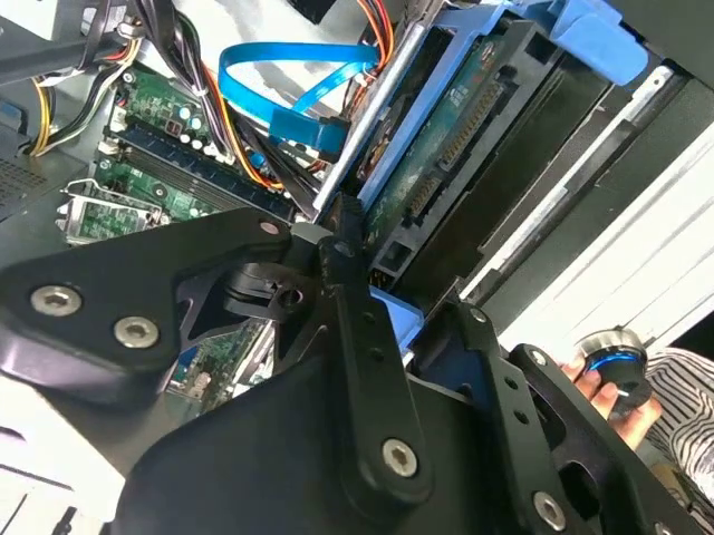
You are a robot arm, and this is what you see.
[request] The spot at (690, 50) to the disk @ (447, 144), how far?
[reply] 9.9 centimetres
[request] The spot at (484, 274) to the spot at (576, 178), how far?
[reply] 5.4 centimetres
[request] The spot at (333, 255) to the spot at (224, 357), how far?
[reply] 36.1 centimetres
[request] The spot at (413, 52) to the spot at (87, 453), how far?
[reply] 16.0 centimetres
[request] Distance from camera: which is greater, the spot at (484, 274) or the disk @ (447, 144)?
[reply] the spot at (484, 274)
